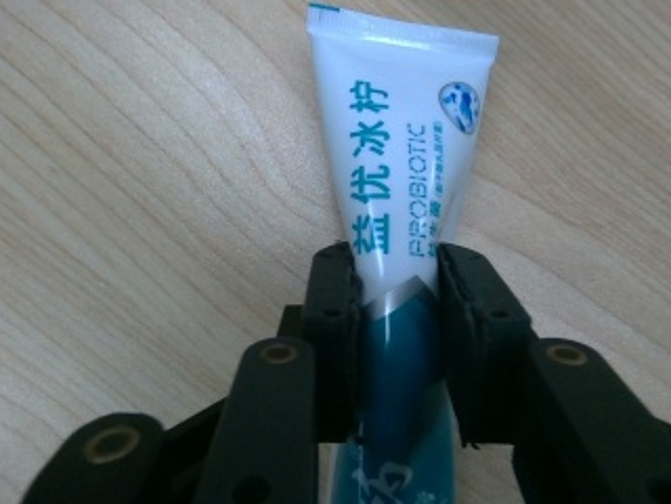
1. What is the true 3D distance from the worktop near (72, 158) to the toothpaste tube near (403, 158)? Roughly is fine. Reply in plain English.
The actual distance between the worktop near (72, 158) and the toothpaste tube near (403, 158) is close to 9 cm.
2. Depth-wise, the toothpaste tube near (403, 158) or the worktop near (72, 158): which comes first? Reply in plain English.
Of the toothpaste tube near (403, 158) and the worktop near (72, 158), the one in front from the camera's view is the toothpaste tube.
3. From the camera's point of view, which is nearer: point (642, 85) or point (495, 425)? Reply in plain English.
Looking at point (642, 85) and point (495, 425), the camera sits closer to point (495, 425).
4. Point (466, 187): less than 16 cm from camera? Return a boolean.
True
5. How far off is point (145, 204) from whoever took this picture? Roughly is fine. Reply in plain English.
Relative to the camera, point (145, 204) sits at a depth of 12 cm.
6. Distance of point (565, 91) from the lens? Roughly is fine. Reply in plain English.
From where the picture was taken, point (565, 91) is about 12 cm away.
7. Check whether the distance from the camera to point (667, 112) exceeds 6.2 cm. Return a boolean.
True
